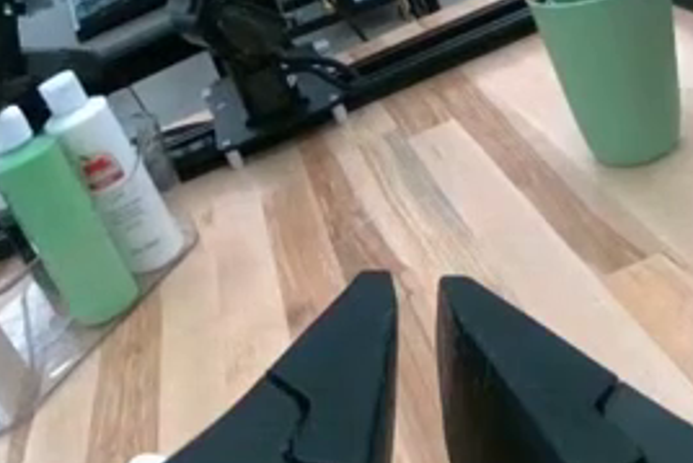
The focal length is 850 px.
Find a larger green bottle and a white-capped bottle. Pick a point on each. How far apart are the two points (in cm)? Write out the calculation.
Larger green bottle: at (32, 172), depth ≈ 56.4 cm
White-capped bottle: at (146, 234), depth ≈ 65.0 cm
Offset in the image plane ≈ 7.4 cm
Depth offset = 65.0 − 56.4 = 8.6 cm
Total distance = √(offset in the image plane² + depth offset²) = √(7.4² + 8.6²) = 11.3 cm
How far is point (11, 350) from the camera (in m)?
0.628
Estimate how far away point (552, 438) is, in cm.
6.5
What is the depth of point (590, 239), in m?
0.499
